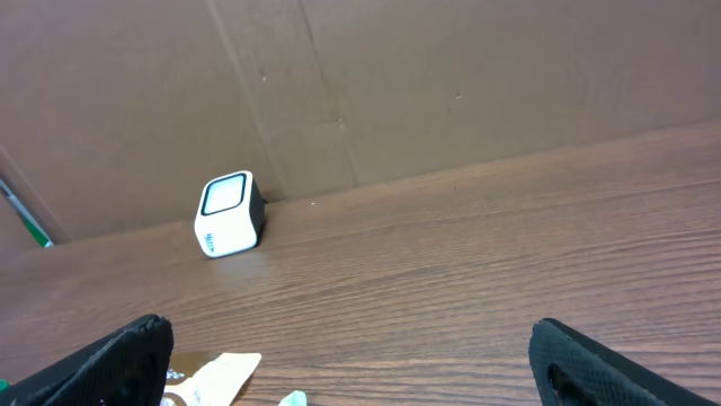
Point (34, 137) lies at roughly 75.6 centimetres from the camera.
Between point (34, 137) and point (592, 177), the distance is 102.6 centimetres.
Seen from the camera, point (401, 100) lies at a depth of 58.4 centimetres.
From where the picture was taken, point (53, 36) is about 63.7 centimetres away.
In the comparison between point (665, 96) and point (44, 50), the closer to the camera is point (665, 96).
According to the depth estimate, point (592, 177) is 47.2 centimetres from the camera.
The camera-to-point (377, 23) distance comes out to 53.5 centimetres.
